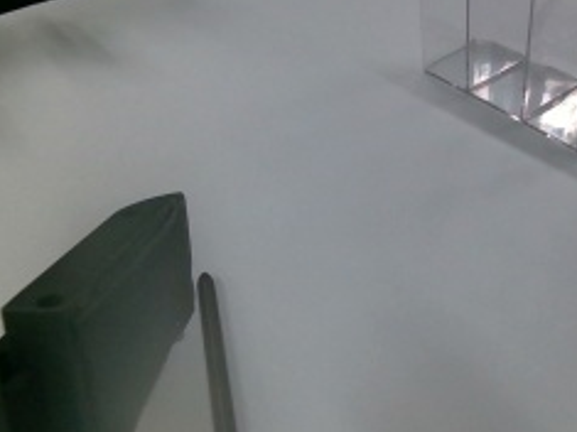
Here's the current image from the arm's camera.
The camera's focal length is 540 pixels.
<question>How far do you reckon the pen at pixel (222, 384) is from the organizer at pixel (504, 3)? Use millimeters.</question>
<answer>212 mm</answer>
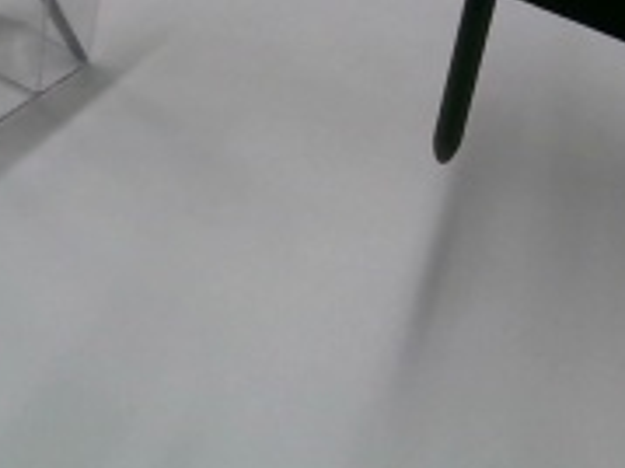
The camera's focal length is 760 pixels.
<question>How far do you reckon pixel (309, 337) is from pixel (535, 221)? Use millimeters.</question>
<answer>144 mm</answer>
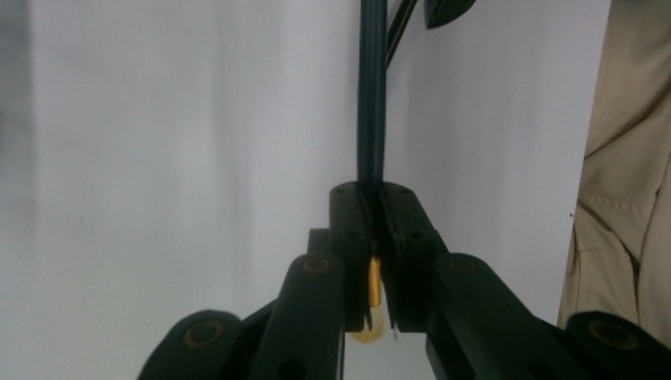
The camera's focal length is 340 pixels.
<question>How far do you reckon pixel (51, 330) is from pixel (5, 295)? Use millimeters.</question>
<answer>27 mm</answer>
